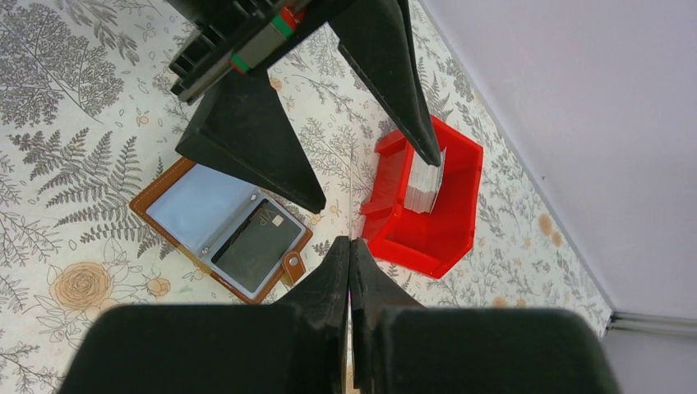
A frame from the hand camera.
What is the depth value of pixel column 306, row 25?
11.8 centimeters

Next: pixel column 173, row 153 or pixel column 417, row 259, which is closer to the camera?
pixel column 173, row 153

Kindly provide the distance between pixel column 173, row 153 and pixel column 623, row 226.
71.0 centimeters

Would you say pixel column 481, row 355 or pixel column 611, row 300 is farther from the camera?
pixel column 611, row 300

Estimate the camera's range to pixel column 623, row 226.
61.6 centimeters

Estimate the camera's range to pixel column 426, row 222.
49.9 centimeters

